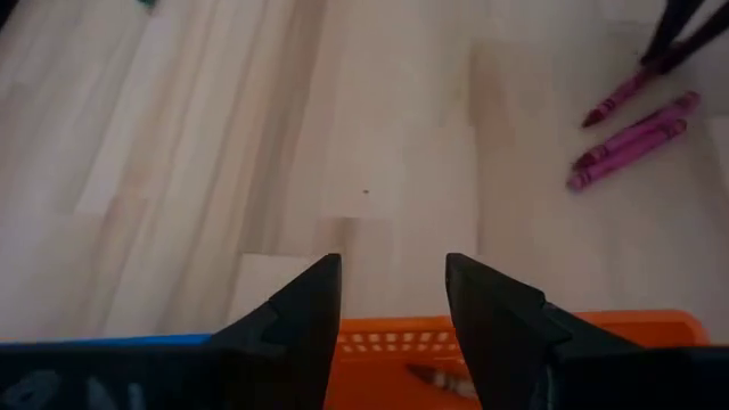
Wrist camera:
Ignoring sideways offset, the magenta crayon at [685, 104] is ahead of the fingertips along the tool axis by 0.14 m.
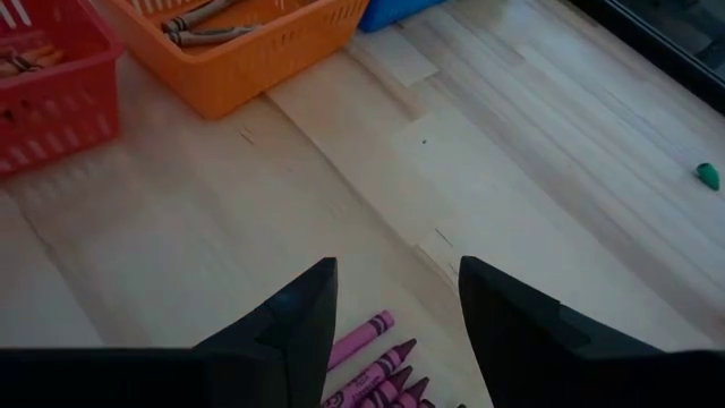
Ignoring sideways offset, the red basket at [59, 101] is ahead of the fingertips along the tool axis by 0.06 m.
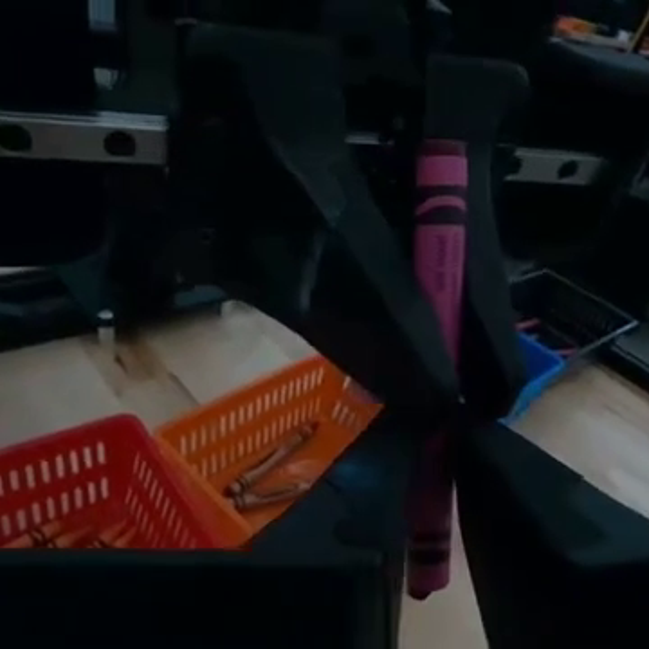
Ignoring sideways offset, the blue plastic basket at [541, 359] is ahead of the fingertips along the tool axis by 0.34 m.
